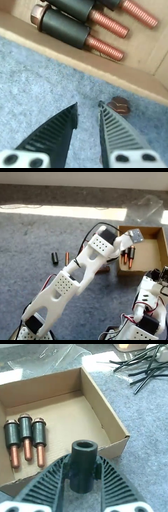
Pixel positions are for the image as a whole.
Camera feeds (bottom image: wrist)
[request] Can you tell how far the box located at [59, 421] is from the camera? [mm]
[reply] Approx. 261 mm
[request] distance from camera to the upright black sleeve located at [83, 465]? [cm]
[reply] Approx. 11.4 cm
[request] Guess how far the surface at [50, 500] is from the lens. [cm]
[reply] Approx. 8.1 cm
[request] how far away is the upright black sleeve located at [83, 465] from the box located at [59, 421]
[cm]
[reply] Approx. 15.7 cm
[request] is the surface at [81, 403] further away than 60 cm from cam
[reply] Nope
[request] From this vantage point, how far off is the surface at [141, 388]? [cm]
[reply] Approx. 31.5 cm
